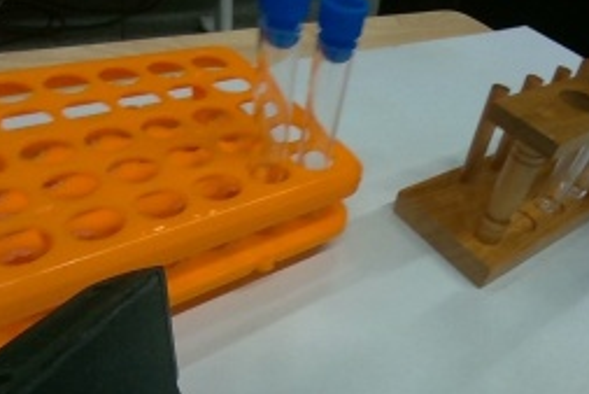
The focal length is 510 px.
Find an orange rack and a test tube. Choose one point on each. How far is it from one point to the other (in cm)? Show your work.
Orange rack: at (68, 173), depth ≈ 18.2 cm
Test tube: at (341, 17), depth ≈ 16.6 cm
Difference across the image ≈ 11.1 cm
Depth difference = 18.2 − 16.6 = 1.6 cm
Total distance = √(difference across the image² + depth difference²) = √(11.1² + 1.6²) = 11.2 cm
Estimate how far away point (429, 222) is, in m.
0.264
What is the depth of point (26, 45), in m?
1.479
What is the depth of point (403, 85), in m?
0.395
